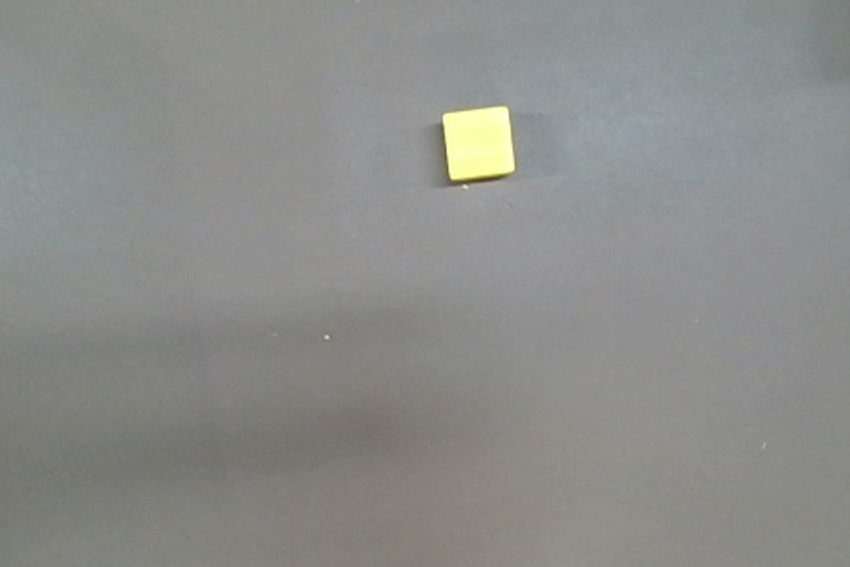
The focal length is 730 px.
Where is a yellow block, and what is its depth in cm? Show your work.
Pixel: (477, 134)
Edges: (475, 110), (483, 179)
Apparent size = sqrt((483 - 475)**2 + (179 - 110)**2) = 69 px
Actual size ~ 5.2 cm
Distance from the camera = focal length * actual size / apparent size = 730 * 5.2 / 69 = 55.0 cm
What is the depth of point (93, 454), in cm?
64.8
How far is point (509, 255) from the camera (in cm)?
60.9
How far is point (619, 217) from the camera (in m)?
0.602
